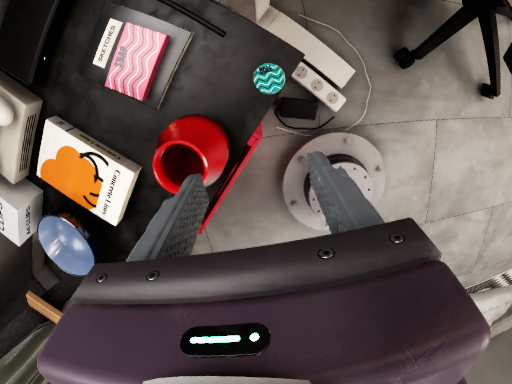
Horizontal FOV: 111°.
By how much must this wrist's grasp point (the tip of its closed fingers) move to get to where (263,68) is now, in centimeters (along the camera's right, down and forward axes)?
(1.0, -15.3, 13.7)

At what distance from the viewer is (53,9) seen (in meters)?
0.24

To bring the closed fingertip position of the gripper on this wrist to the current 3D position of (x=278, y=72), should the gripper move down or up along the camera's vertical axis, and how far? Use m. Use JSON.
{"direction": "up", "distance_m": 0.148}

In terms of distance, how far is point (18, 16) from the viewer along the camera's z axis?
0.771ft

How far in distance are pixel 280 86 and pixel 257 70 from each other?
0.123 ft

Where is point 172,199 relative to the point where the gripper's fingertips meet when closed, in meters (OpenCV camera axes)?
(-0.049, 0.014, -0.037)

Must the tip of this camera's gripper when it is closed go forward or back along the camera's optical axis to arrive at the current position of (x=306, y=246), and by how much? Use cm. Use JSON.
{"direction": "back", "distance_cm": 11.4}

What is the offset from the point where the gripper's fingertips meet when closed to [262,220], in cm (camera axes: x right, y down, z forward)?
(2.3, 11.3, 77.3)

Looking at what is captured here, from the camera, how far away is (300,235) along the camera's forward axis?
986 millimetres

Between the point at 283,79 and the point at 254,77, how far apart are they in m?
0.04

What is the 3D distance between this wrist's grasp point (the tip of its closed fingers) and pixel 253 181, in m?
0.71

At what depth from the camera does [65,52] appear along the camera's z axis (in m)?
0.30

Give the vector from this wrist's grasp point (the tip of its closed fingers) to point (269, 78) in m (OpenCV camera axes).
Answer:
(0.018, -0.141, 0.143)

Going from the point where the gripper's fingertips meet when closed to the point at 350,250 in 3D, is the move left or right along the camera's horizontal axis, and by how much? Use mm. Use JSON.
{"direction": "right", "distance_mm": 25}

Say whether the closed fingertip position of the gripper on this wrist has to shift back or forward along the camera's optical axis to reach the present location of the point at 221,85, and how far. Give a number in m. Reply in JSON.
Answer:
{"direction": "forward", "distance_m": 0.153}

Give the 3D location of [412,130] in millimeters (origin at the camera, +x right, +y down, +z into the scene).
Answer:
(545, -214, 795)

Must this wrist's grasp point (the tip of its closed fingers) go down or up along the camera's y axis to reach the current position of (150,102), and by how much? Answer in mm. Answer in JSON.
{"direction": "up", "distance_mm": 116}

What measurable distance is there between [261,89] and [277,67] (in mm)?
37

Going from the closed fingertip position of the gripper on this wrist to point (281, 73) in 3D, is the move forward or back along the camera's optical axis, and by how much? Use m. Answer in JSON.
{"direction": "forward", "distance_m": 0.140}

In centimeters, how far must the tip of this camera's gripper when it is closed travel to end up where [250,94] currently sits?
20.0
